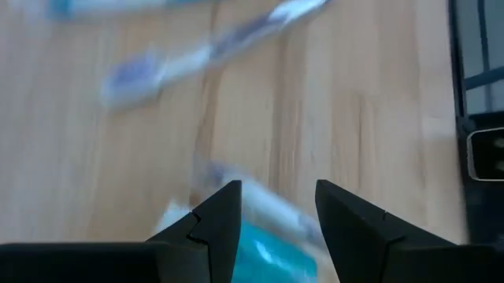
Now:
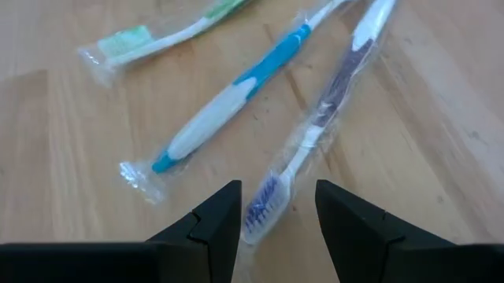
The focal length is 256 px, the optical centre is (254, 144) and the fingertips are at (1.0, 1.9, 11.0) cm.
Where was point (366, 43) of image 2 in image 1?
[280, 19]
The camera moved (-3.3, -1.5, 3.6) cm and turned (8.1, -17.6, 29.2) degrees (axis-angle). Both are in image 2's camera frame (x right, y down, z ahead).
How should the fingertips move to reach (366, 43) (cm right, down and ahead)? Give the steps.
Same point in image 1: (280, 19)
Lens distortion: small
Corrected for the turn = (280, 19) rotated by (-8.1, 17.6, -29.2) degrees = (300, 40)
Parallax in x = 300 - 366 = -66 px
Pixels from centre = 300 - 254 = 46 px
Depth = (focal length * move right - pixels from centre * move ahead) / parallax = (256 * (-3.3) - 46 * 3.6) / (-66) = (-844.8 - 165.6) / (-66) = -1010.4 / (-66) = 15.3 cm
Right of the camera = (x - centre x) * depth / focal length = (366 - 254) * 15.3 / 256 = 6.7 cm
Down from the camera = (y - centre y) * depth / focal length = (43 - 144) * 15.3 / 256 = -6.0 cm
Offset = (right, down, depth) - fingertips = (6.7, -6.0, 15.3) - (1.0, 1.9, 11.0) = (5.7, -7.9, 4.3) cm
Between the fingers? no
